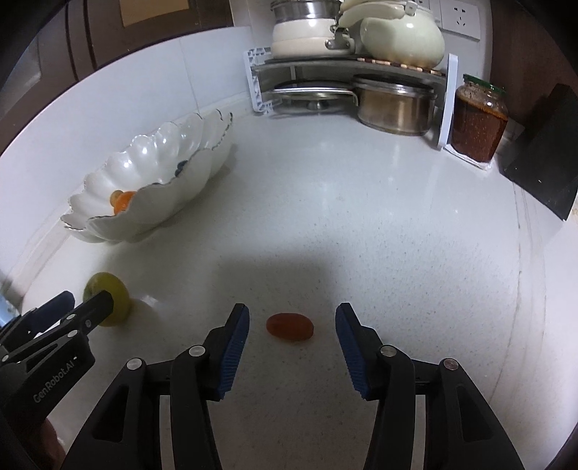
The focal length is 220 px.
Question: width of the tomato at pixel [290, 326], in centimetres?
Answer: roughly 1.9 centimetres

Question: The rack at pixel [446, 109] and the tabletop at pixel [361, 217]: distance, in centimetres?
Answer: Around 23.5 centimetres.

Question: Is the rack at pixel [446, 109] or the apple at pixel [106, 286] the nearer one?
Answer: The apple is closest.

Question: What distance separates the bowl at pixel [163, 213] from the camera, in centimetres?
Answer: About 19.6 centimetres.

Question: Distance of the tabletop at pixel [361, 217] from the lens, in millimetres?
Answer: Around 203 millimetres.

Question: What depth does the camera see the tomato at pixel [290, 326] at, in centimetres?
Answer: It's 13.3 centimetres away.

